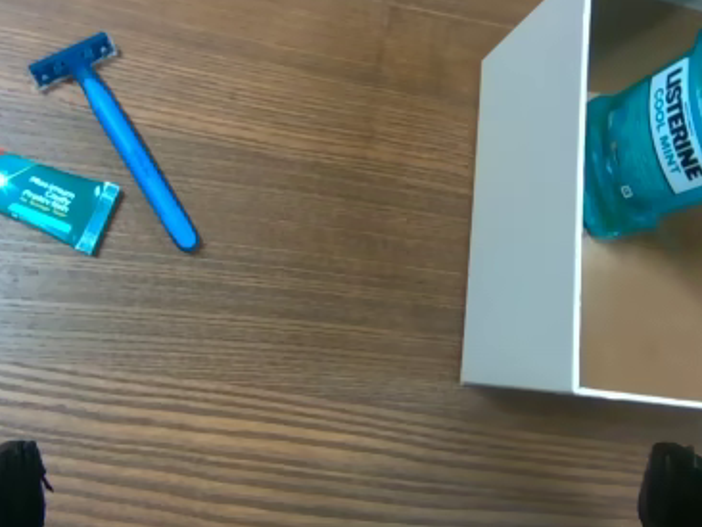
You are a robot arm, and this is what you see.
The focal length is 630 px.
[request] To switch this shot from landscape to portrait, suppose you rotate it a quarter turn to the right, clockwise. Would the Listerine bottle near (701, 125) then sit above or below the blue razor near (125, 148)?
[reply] Below
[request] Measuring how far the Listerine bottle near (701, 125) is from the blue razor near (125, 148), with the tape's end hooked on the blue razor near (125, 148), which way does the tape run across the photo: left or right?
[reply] Right
